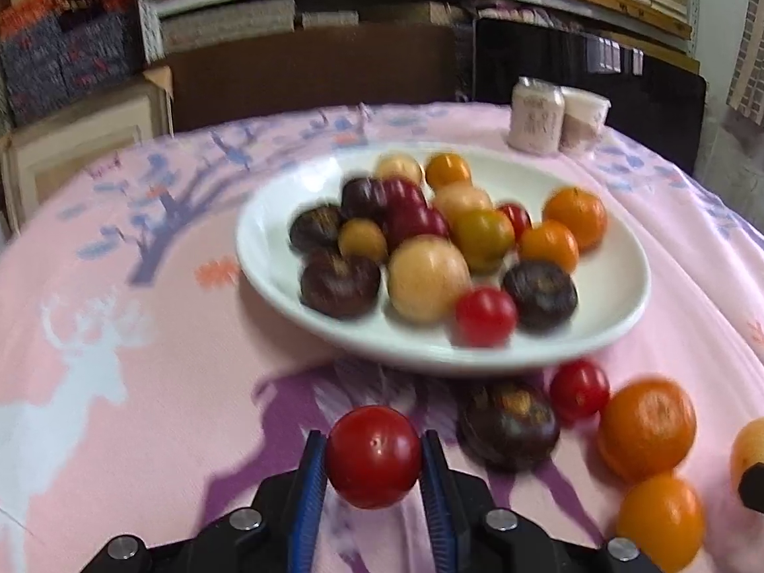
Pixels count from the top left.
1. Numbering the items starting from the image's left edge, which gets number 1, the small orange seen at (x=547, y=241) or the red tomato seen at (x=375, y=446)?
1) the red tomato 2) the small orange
1
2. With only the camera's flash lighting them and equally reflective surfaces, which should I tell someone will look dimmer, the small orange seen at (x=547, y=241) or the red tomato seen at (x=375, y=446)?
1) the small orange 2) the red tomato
1
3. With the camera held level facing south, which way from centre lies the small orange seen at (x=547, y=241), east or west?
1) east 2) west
2
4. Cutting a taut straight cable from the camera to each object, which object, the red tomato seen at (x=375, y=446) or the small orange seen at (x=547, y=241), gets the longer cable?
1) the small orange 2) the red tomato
1
